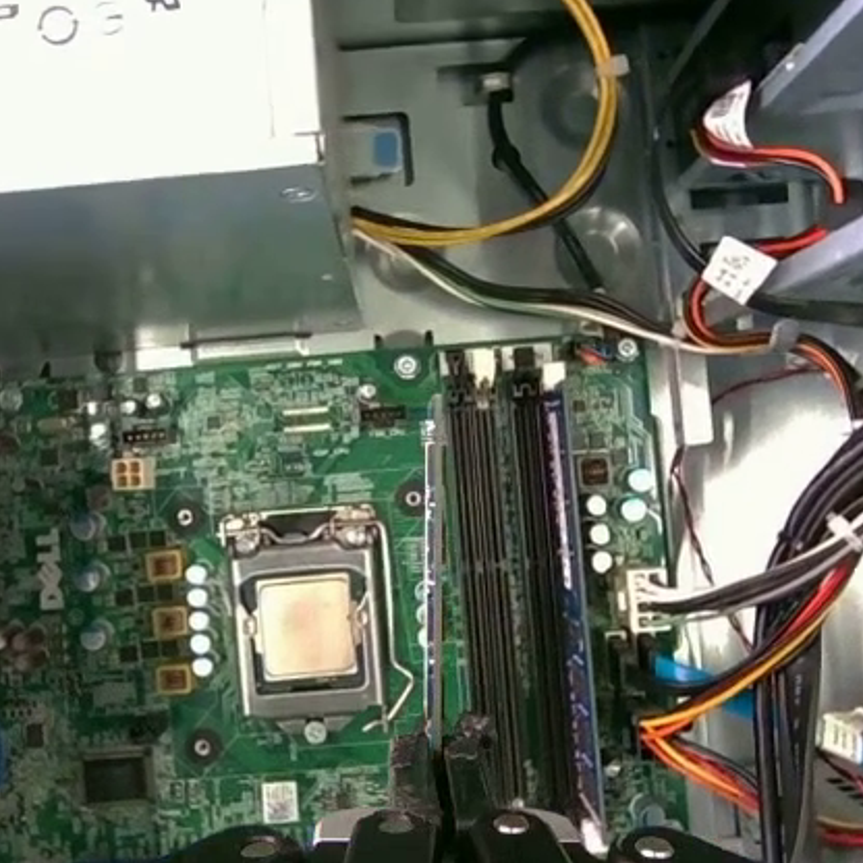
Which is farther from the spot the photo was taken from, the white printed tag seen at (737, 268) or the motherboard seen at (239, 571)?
The motherboard
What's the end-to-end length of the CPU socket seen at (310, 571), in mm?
66 millimetres
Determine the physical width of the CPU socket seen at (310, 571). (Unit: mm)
46 millimetres
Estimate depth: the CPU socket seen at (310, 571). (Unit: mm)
264 millimetres
